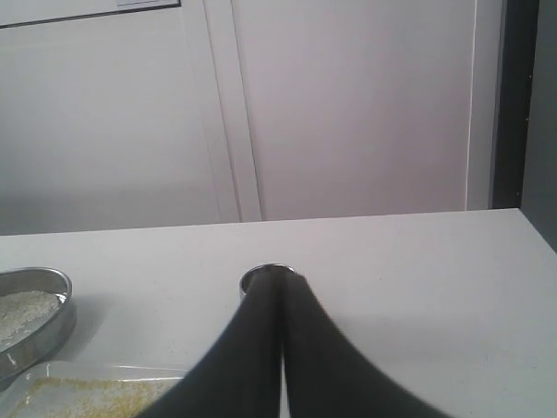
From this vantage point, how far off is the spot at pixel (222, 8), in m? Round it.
Around 1.08m.
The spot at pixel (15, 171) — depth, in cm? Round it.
Around 131cm.
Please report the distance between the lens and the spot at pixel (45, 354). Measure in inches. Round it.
Around 21in.
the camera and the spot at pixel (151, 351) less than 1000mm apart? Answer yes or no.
Yes.
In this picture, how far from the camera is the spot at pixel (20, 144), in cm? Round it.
Around 127cm.
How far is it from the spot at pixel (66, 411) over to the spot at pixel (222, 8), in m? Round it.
Around 0.92m.
